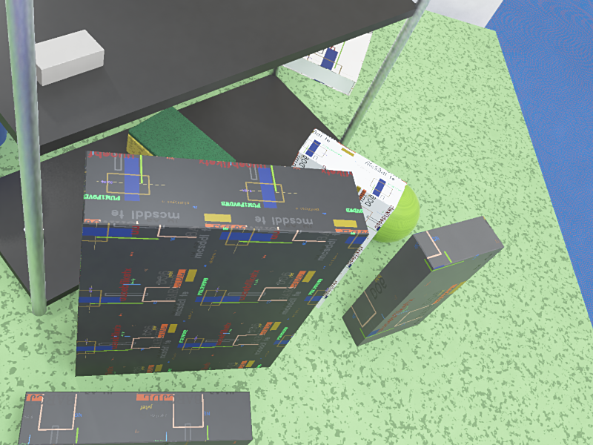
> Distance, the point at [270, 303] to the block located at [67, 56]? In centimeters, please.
24.0
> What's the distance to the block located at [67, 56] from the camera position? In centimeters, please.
41.5
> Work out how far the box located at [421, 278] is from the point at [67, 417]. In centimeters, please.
32.6
